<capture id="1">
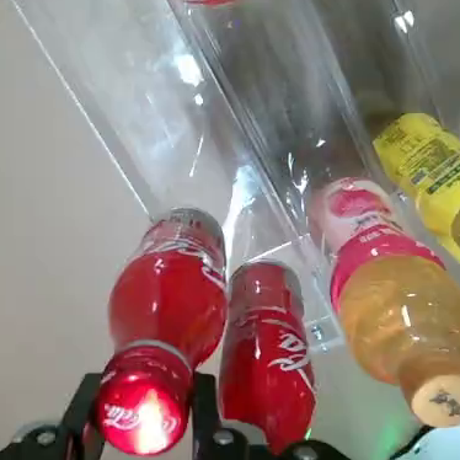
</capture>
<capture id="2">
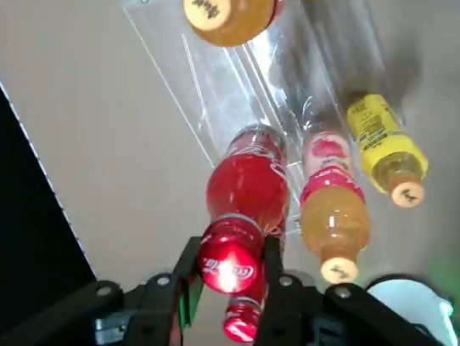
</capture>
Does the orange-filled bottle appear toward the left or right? Right
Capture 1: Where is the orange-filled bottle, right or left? Right
